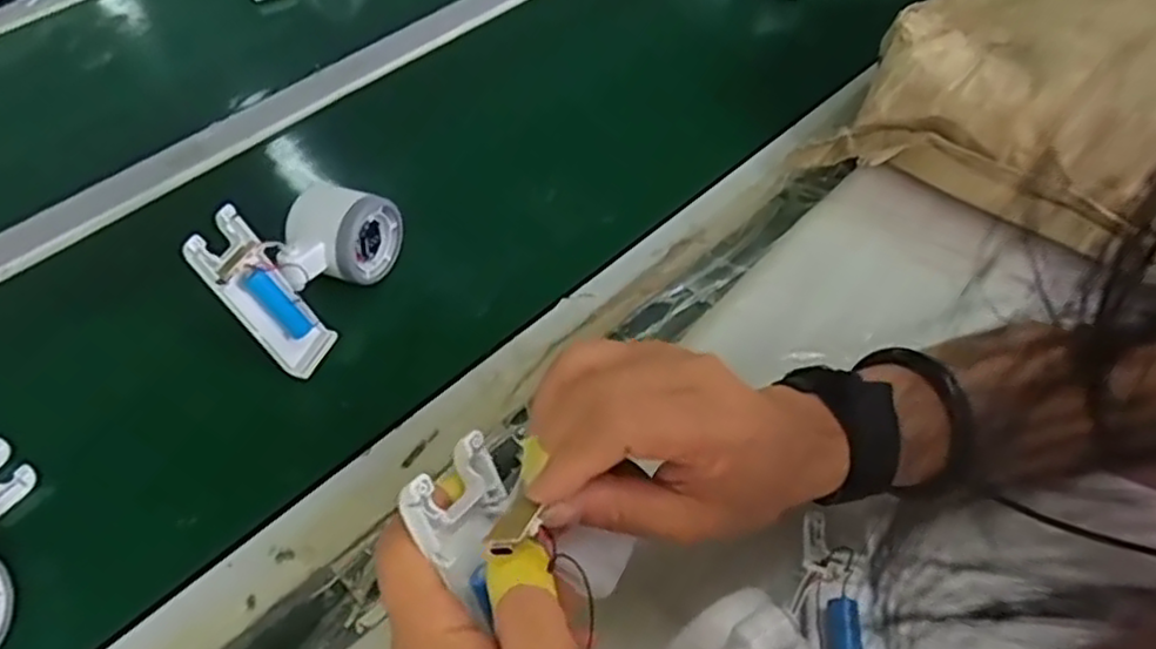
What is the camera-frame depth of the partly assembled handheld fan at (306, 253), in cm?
47.9
